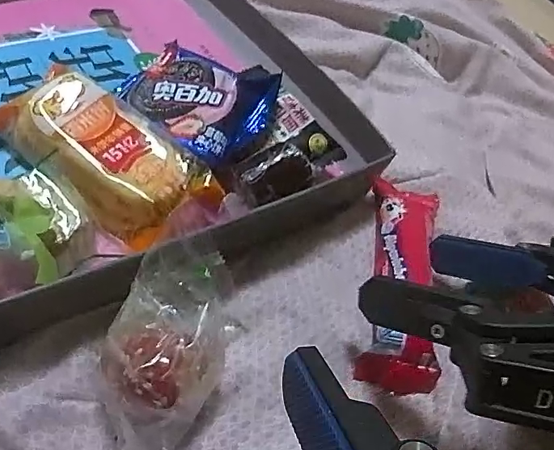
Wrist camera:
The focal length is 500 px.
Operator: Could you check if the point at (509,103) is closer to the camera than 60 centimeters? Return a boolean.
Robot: True
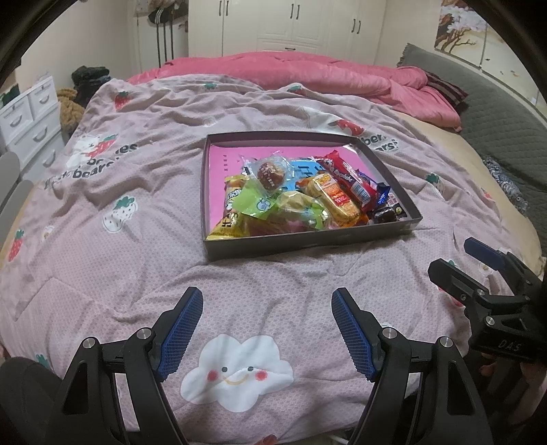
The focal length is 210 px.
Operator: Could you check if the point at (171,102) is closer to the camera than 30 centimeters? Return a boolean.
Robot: False
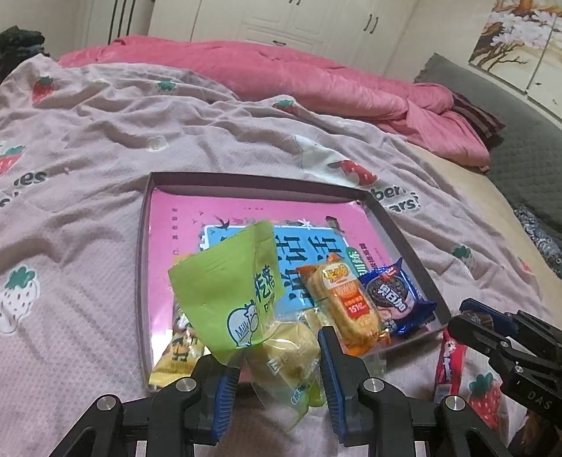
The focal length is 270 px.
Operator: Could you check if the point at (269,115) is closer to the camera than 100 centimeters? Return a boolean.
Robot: True
